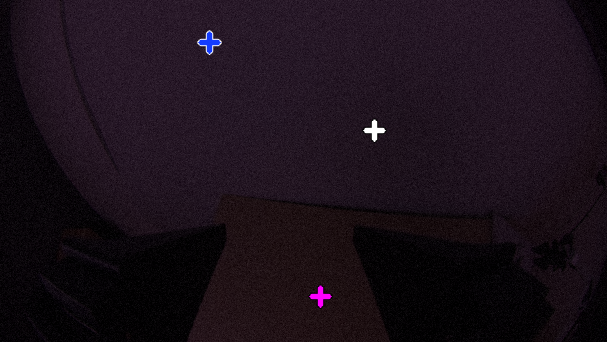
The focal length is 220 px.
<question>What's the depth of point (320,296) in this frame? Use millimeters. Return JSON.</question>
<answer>{"estimate_mm": 416}</answer>
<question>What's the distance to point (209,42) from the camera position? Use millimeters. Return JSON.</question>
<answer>{"estimate_mm": 290}</answer>
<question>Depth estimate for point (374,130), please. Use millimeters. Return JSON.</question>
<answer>{"estimate_mm": 403}</answer>
